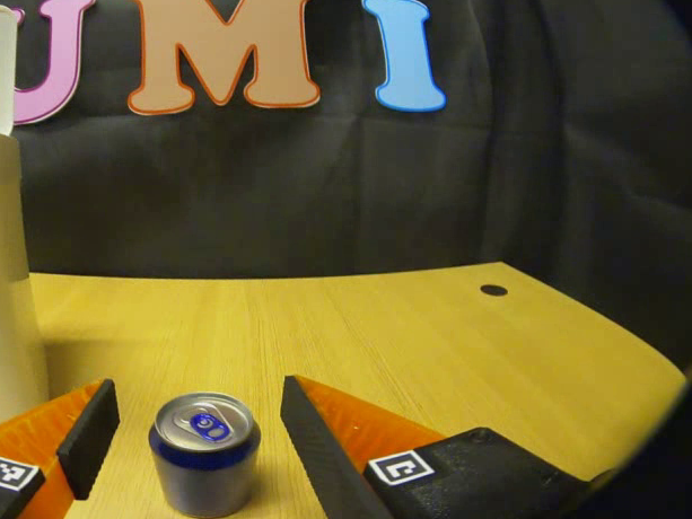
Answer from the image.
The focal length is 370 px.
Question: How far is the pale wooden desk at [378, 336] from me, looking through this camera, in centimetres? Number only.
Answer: 47.4

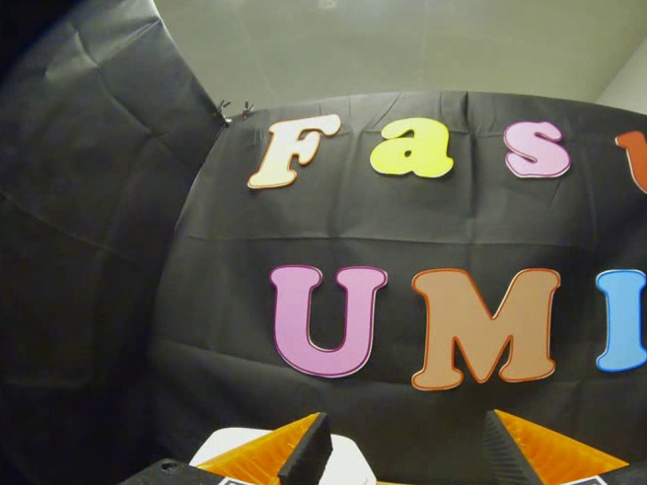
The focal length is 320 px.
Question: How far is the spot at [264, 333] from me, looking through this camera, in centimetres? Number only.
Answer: 75.8

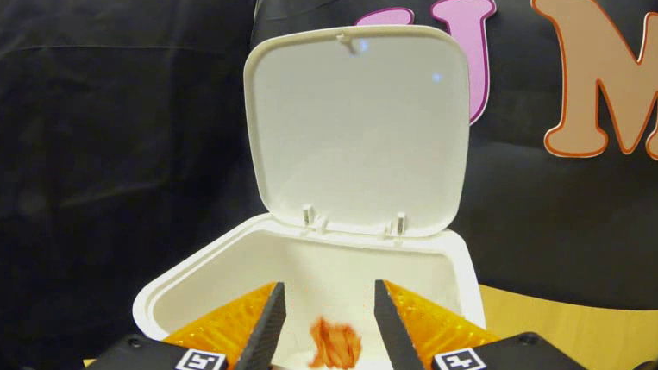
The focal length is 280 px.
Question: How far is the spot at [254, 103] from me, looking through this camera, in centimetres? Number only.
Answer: 24.4

